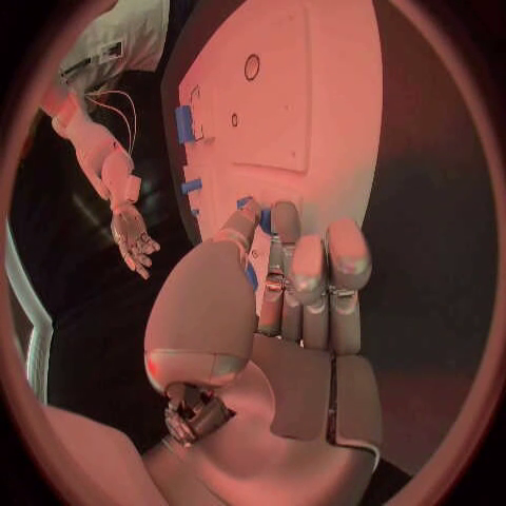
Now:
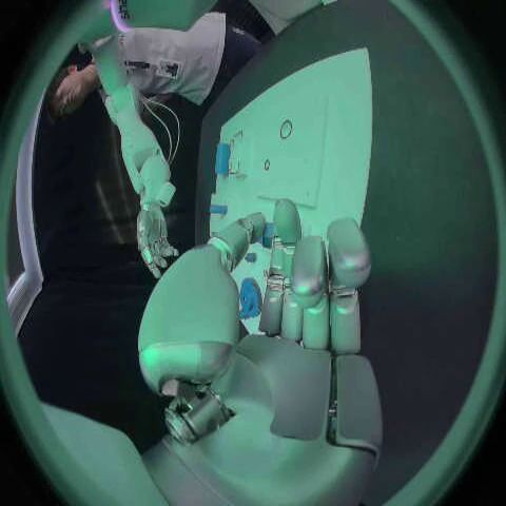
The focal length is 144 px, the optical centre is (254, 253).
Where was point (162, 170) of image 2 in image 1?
[124, 164]
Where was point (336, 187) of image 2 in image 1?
[335, 139]
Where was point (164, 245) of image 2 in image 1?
[146, 240]
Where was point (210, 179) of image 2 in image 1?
[177, 152]
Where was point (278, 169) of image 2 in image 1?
[250, 122]
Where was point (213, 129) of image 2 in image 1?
[171, 93]
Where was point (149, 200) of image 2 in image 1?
[117, 203]
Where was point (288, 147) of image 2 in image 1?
[258, 90]
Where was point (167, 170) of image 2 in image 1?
[128, 162]
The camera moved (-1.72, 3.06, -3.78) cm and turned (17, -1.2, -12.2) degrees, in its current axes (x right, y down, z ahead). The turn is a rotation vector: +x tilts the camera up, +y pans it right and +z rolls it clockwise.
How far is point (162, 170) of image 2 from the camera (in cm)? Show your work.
In image 1: (124, 164)
Lens distortion: too large to triangulate
Estimated depth ≈ 30.4 cm
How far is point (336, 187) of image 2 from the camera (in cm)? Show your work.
In image 1: (335, 139)
Lens distortion: too large to triangulate
Estimated depth ≈ 12.9 cm
